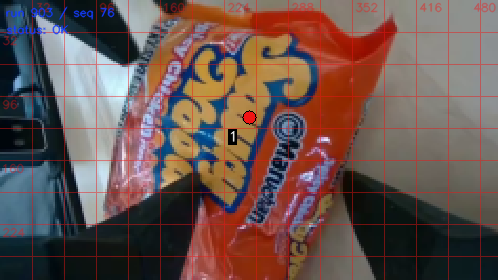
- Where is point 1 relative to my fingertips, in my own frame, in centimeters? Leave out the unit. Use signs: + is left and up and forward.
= +1.0, +3.1, -0.9
